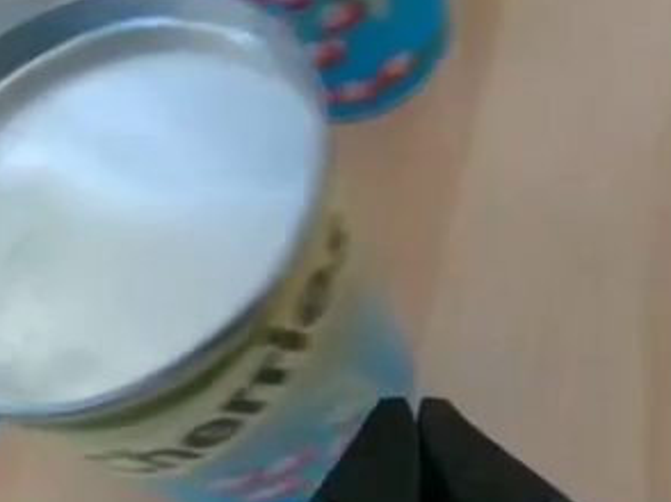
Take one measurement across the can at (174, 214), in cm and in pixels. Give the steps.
Real size ≈ 7.0 cm
Edges: (73, 444), (263, 14)
Size in pixels = √((263 − 73)² + (444 − 14)²) = 470 px
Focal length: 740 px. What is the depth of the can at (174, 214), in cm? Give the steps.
Distance from the camera = focal length × real size / size in pixels = 740 × 7.0 / 470 = 11.0 cm
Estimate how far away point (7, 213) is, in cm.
11.0
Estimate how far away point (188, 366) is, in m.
0.10
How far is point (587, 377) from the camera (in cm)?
16.9
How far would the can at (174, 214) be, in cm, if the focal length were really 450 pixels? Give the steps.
Distance from the camera = focal length × real size / size in pixels = 450 × 7.0 / 470 = 6.7 cm
